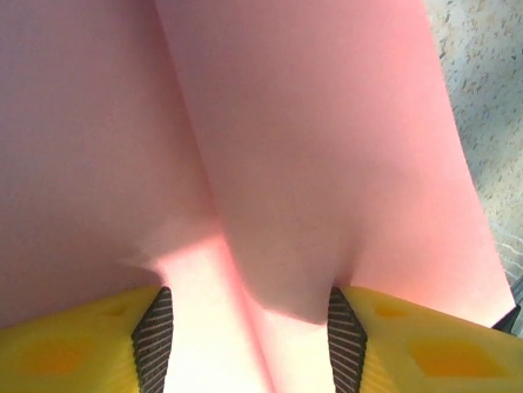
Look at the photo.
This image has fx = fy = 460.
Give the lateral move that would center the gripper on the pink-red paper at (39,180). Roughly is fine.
0.03 meters left, more or less.
